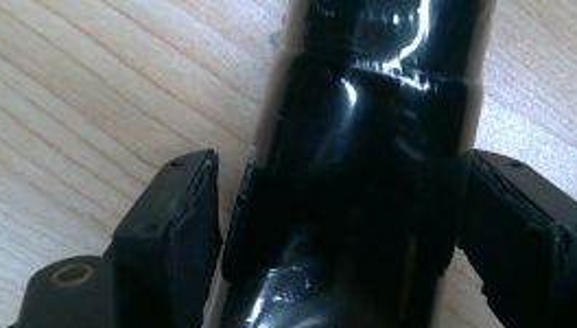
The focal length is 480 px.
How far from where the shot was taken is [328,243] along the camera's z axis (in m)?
0.07

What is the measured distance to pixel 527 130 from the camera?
0.11 meters

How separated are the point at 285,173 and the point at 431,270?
0.094 feet

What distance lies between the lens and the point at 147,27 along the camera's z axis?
0.11 metres

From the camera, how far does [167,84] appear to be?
0.11 m

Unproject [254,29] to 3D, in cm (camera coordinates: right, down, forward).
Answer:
(-0.8, -3.2, 11.2)

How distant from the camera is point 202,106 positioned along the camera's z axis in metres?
0.11

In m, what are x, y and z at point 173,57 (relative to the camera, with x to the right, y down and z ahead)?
(-0.027, -0.025, 0.113)

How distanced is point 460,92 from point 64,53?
0.296 ft

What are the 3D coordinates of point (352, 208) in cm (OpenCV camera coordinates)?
(1.0, 0.7, 7.2)

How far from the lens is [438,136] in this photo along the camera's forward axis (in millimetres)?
72

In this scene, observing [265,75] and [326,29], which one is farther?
[265,75]

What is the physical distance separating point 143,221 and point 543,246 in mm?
58

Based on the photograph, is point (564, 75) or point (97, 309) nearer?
point (97, 309)

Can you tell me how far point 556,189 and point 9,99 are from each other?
0.12 metres

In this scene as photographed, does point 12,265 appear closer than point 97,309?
No

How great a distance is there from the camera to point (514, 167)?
0.09 m

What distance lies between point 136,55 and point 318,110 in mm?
60

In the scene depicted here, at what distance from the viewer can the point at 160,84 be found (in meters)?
0.11

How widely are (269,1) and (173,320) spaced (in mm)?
75

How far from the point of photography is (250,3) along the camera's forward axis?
112mm
